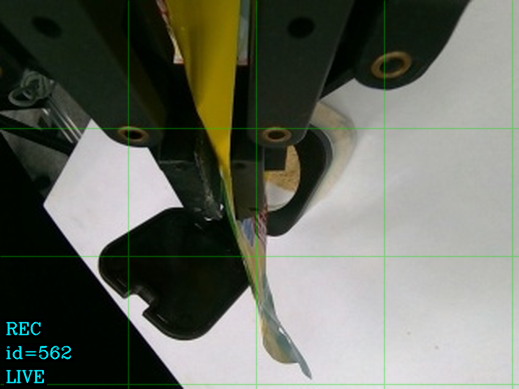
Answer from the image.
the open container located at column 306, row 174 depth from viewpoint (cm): 20.3
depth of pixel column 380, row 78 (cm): 6.2
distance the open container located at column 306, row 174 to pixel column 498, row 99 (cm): 13.1
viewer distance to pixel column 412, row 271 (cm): 27.0
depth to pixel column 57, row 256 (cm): 109.2
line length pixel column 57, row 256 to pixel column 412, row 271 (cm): 111.7
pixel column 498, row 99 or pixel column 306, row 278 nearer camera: pixel column 498, row 99
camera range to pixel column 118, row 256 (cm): 19.0
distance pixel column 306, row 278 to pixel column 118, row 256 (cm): 17.8
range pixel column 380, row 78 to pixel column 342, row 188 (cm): 22.1
